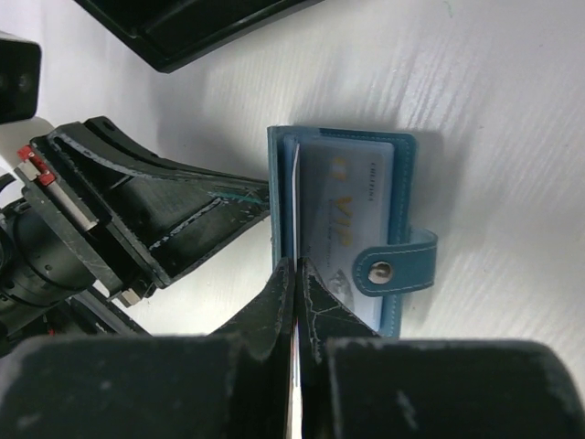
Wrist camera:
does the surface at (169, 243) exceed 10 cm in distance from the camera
Yes.
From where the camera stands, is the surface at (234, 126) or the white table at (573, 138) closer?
white table at (573, 138)
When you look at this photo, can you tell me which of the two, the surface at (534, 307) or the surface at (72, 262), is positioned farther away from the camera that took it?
surface at (72, 262)
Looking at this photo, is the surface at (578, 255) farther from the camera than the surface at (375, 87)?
No.
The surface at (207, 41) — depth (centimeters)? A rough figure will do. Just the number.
20
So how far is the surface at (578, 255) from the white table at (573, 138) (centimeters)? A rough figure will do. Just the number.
5
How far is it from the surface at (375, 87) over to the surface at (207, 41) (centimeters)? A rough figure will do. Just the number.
9
